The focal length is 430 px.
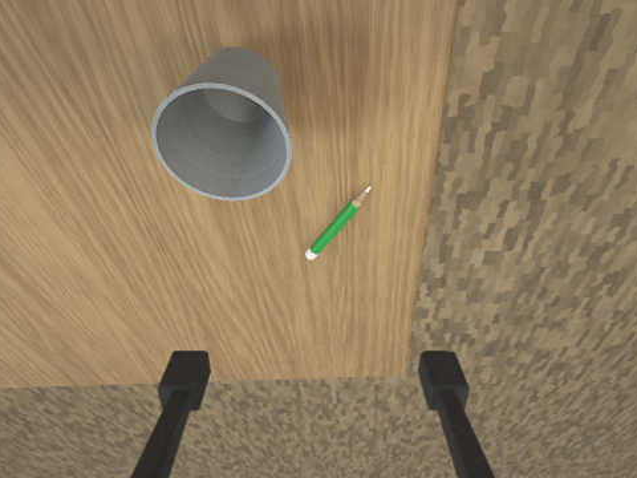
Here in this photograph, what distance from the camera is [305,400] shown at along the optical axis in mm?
2449

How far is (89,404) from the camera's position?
250.8 cm

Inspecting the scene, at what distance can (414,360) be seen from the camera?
6.907 feet

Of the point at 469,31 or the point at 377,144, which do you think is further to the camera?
the point at 469,31

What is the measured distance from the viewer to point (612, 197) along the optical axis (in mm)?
1337

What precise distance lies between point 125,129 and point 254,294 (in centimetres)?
23.4

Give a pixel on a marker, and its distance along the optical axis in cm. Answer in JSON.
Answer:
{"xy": [336, 225], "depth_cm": 40.7}

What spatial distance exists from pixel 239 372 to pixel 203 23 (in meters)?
0.500

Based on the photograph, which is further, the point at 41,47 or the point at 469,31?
the point at 469,31

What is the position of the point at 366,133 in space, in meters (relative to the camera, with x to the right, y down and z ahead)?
(0.039, -0.086, 0.347)

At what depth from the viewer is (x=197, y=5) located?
0.280m

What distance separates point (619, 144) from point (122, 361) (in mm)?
1346

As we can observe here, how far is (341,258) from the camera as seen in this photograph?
0.458m

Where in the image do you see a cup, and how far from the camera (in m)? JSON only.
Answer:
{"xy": [224, 128], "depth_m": 0.328}

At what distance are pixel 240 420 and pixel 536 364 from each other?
68.40 inches

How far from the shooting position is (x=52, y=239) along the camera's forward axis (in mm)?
442

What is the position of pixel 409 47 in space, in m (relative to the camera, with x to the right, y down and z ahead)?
(0.063, -0.133, 0.297)

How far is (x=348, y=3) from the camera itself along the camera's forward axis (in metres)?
0.277

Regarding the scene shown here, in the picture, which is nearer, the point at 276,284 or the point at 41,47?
the point at 41,47
